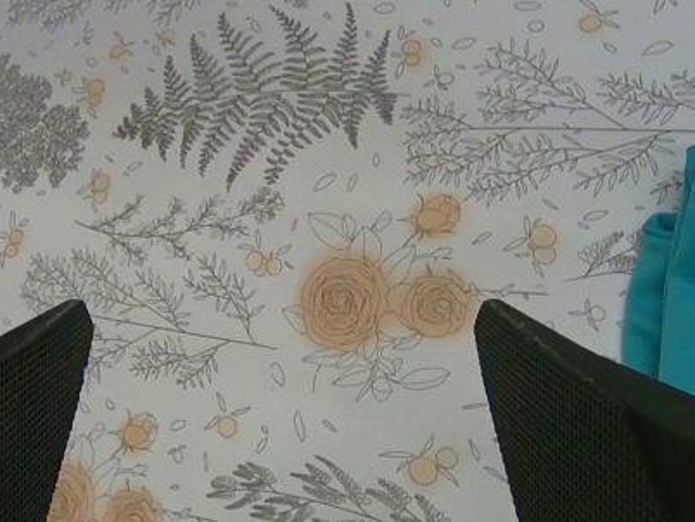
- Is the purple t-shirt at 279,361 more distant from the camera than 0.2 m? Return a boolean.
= Not in view
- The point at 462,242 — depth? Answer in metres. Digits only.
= 0.294
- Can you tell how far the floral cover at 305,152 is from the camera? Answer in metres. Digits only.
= 0.325
